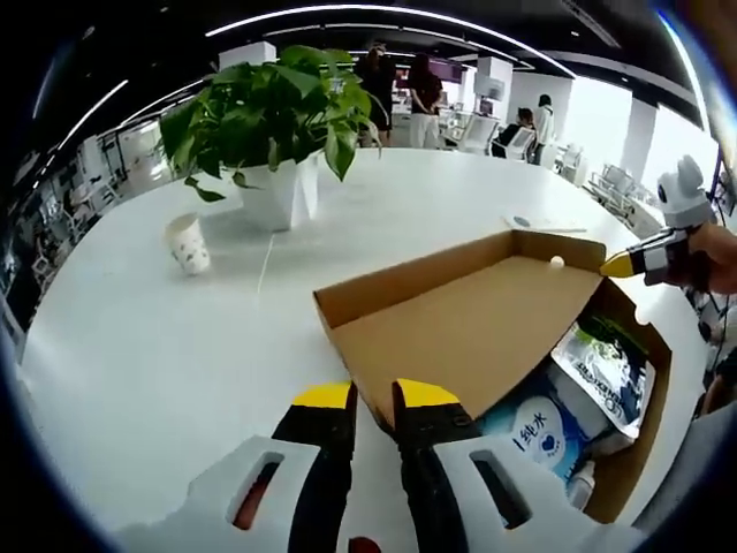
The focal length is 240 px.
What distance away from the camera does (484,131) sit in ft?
7.066

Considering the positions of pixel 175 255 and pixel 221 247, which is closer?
pixel 175 255

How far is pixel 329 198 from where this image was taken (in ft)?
1.612

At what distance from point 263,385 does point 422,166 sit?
2.294 feet

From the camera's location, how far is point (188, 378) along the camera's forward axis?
0.618 feet

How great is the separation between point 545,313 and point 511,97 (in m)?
6.517

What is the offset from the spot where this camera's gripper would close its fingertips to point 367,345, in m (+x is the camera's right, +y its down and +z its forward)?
(-0.005, 0.006, 0.067)

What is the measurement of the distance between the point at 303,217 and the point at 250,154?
159 mm

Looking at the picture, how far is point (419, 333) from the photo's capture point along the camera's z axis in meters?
0.193

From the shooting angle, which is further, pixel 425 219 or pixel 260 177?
pixel 425 219

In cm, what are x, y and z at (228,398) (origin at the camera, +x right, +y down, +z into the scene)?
(-14.6, 12.0, 18.3)

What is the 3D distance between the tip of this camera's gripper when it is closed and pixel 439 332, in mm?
85

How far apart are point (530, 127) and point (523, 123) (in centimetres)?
10.5

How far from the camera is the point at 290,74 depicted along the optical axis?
176mm

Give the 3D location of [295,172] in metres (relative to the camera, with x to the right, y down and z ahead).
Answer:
(-0.122, -0.152, 0.324)

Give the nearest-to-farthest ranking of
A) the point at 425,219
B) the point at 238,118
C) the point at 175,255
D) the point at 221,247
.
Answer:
the point at 238,118 → the point at 175,255 → the point at 221,247 → the point at 425,219

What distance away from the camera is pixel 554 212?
0.524 metres

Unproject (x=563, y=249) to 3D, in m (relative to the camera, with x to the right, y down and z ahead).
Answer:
(0.245, -0.033, 0.250)

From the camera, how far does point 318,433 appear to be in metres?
0.068

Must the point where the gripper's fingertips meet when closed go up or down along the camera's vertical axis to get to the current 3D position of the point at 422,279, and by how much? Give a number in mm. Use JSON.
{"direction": "up", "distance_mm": 46}

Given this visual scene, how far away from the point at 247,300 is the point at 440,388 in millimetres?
267

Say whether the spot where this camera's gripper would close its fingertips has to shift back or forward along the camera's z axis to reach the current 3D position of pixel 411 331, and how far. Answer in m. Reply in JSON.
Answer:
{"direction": "forward", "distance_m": 0.074}

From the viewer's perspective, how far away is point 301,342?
239 millimetres

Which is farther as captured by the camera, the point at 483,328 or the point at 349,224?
the point at 349,224

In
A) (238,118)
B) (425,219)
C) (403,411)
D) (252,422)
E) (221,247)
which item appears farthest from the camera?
(425,219)

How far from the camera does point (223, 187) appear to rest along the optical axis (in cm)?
58.0

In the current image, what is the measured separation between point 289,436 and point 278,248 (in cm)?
33.4
